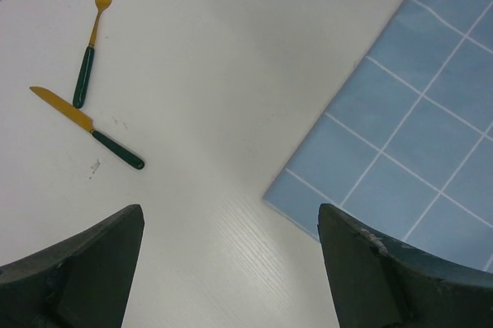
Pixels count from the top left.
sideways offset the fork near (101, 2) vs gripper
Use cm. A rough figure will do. Left: 17 centimeters
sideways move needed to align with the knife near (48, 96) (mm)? Left: 247 millimeters
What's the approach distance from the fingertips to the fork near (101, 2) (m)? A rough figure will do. 0.36 meters
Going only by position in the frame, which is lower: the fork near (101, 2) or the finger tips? The finger tips
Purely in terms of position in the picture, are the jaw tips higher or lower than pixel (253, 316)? Higher
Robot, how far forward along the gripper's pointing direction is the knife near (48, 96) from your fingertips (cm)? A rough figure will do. 27 centimeters
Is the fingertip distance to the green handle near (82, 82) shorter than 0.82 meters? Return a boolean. True
